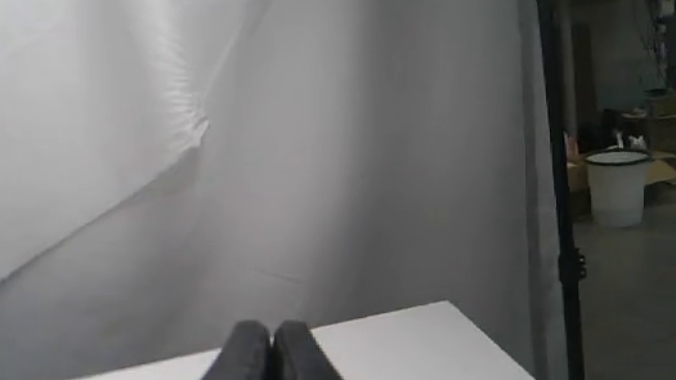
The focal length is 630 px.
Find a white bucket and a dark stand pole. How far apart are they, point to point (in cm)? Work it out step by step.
White bucket: pixel (618, 187), depth ≈ 250.4 cm
Dark stand pole: pixel (556, 173), depth ≈ 91.9 cm
Difference in the image plane ≈ 97.0 cm
Depth difference = 250.4 − 91.9 = 158.5 cm
Distance = √(difference in the image plane² + depth difference²) = √(97.0² + 158.5²) = 185.8 cm
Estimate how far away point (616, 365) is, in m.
1.68
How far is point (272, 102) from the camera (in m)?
0.84
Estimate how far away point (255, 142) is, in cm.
85.3
